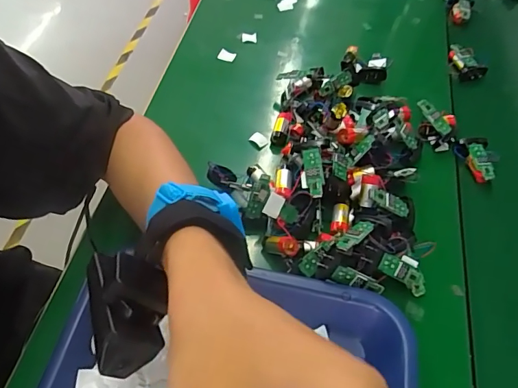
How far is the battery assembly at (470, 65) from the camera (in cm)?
54.1
